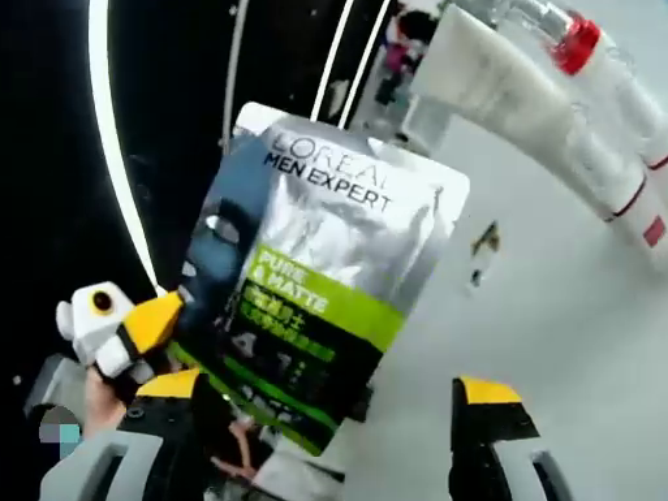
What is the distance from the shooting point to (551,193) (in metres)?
0.228

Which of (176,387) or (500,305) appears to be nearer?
(176,387)

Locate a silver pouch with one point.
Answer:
[323,271]

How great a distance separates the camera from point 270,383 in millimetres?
119

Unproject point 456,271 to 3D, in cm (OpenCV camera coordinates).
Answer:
(19.8, 3.3, 41.5)

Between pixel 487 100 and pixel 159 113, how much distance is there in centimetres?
281.9

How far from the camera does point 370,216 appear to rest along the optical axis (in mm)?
108

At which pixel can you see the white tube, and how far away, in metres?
[512,89], 0.095 metres

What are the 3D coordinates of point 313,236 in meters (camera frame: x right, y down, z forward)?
(-0.009, -0.006, 0.116)

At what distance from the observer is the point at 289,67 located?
3.288 metres

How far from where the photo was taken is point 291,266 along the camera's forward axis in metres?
0.118

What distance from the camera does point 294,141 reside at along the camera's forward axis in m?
0.121

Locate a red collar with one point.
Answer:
[577,46]

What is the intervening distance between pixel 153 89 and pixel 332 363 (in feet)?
9.001

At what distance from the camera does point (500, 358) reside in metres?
0.217

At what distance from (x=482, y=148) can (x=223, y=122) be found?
308.8 centimetres

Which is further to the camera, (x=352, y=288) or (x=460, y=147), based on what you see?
(x=460, y=147)

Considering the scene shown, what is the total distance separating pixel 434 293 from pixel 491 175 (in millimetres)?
233

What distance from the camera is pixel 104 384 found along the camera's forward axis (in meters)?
0.156

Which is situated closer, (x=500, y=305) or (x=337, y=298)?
(x=337, y=298)
